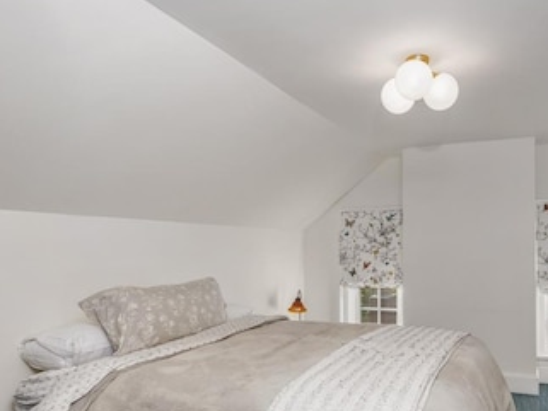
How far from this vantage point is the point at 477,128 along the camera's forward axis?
368cm

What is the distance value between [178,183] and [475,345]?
7.21 ft

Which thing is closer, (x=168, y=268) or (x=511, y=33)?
(x=511, y=33)

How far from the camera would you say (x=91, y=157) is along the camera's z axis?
2622 mm

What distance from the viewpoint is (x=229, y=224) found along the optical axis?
4.14 m

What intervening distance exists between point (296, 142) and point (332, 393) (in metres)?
2.35

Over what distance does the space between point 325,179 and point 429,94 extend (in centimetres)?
223

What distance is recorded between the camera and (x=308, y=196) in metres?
4.56

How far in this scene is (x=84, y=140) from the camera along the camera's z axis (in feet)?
8.27

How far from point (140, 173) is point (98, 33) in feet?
3.23

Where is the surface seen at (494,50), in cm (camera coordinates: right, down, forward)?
(115, -80, 229)

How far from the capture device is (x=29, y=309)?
2.58m

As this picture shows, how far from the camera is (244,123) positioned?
3101 millimetres

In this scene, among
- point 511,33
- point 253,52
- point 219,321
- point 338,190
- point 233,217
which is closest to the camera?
point 511,33

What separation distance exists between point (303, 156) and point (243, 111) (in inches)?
39.4

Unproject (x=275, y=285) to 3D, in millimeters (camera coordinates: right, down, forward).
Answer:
(46, 843, 4666)

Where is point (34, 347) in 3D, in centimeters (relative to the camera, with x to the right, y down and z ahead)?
(-117, 73, 244)

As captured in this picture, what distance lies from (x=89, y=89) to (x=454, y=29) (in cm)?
168

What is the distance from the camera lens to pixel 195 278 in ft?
12.1

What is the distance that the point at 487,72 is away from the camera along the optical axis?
101 inches

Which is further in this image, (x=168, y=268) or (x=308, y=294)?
(x=308, y=294)

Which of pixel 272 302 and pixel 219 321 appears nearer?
pixel 219 321

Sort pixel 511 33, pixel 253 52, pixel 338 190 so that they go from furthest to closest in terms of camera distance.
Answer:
pixel 338 190 → pixel 253 52 → pixel 511 33
